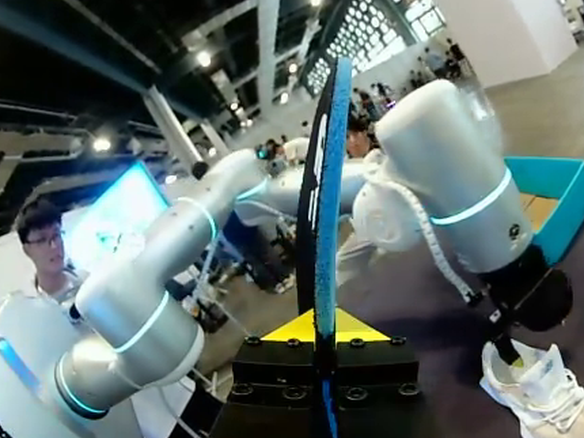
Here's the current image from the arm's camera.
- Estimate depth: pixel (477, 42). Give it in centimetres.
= 415.9
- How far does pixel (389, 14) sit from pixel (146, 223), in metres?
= 7.482
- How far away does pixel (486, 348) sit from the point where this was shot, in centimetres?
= 35.7
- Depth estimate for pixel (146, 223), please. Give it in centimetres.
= 189.1
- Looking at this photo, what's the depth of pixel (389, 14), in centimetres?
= 575.8
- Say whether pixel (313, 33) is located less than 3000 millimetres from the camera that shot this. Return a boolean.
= false
